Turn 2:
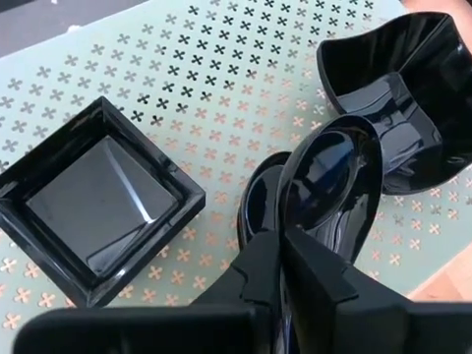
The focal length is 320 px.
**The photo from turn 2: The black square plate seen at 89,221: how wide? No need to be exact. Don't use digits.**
Six centimetres.

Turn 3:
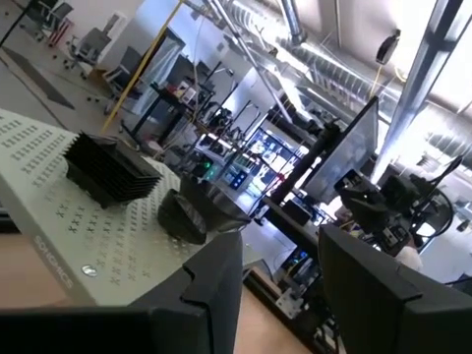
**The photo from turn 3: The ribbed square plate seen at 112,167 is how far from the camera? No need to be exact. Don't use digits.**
Twenty-five centimetres.

